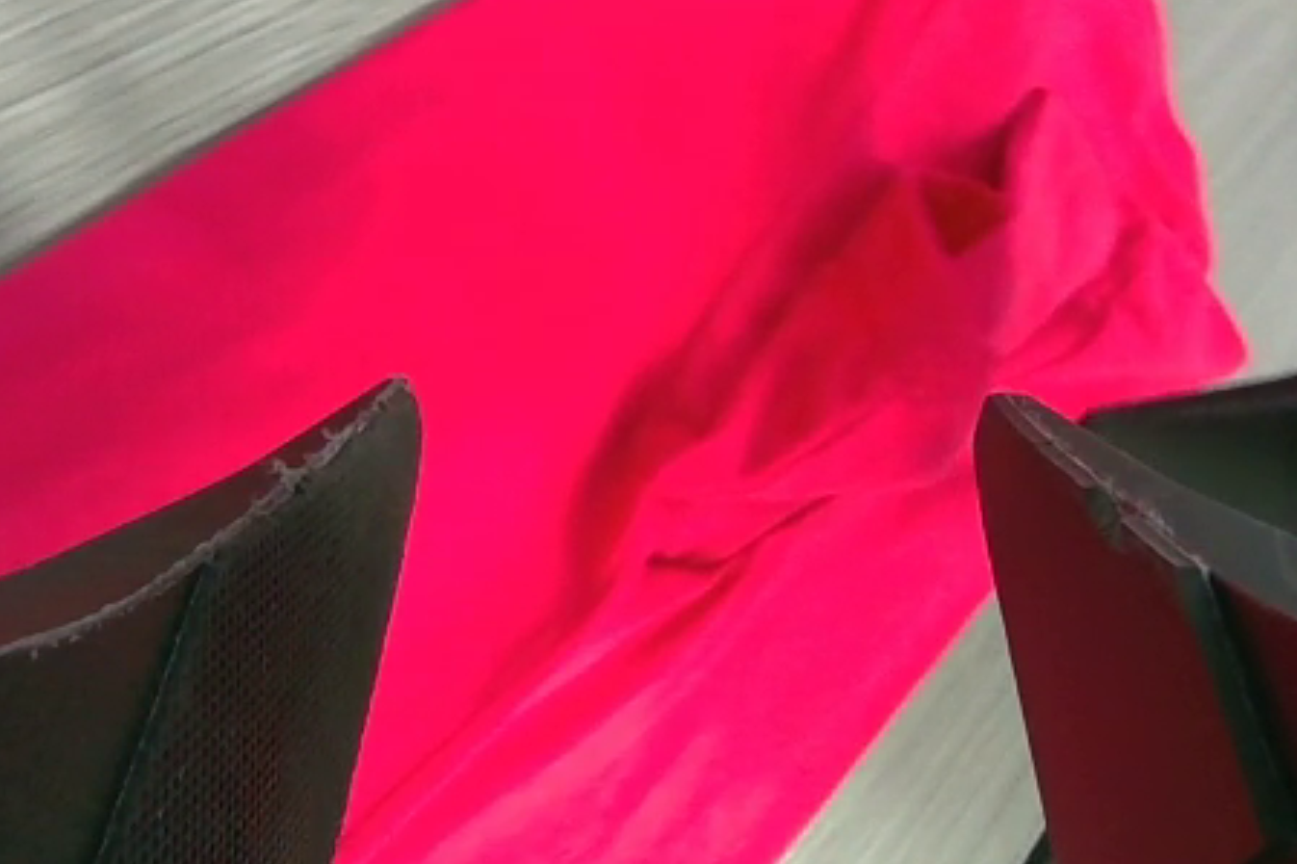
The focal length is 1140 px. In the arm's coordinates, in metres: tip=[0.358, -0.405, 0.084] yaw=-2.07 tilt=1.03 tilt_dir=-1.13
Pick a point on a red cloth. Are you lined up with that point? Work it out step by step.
Red cloth: pixel (807, 157)
Spot straight below the gripper: (454, 342)
Offset right in the image ≈ 0.086 m
Offset up in the image ≈ 0.030 m
Image right, in the arm's axes = (cos(yaw), sin(yaw)) = (cos(-2.07), sin(-2.07)) = (-0.479, -0.878)
Image up, in the arm's axes = (-sin(yaw), cos(yaw)) = (0.878, -0.479)
Move = offset right × image right + offset up × image up = 0.086 × (-0.479, -0.878) + 0.030 × (0.878, -0.479) = (-0.015, -0.090) m
Goal = tip + move = (0.358, -0.405) + (-0.015, -0.090) = (0.343, -0.495) m
Length of the move = √((-0.015)² + (-0.090)²) = 0.091 m
Lined up (within 0.02 m)? 0.091 ≥ 0.02, so no
